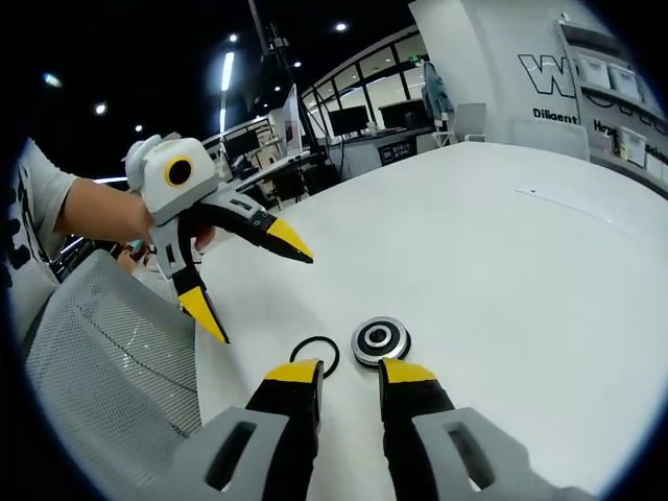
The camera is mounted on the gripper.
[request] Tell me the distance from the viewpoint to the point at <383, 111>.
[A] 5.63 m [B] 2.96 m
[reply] [B]
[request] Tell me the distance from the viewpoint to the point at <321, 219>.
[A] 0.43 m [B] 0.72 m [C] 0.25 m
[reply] [A]
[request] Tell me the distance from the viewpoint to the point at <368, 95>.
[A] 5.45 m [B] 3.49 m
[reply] [B]
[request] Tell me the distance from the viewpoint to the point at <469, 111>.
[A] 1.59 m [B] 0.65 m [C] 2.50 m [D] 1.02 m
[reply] [A]
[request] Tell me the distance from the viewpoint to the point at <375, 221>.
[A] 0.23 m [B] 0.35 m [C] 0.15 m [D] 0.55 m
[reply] [B]
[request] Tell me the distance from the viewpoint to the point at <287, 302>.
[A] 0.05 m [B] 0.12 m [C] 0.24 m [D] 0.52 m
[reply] [C]
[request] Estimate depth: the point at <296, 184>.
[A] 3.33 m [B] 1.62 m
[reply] [A]
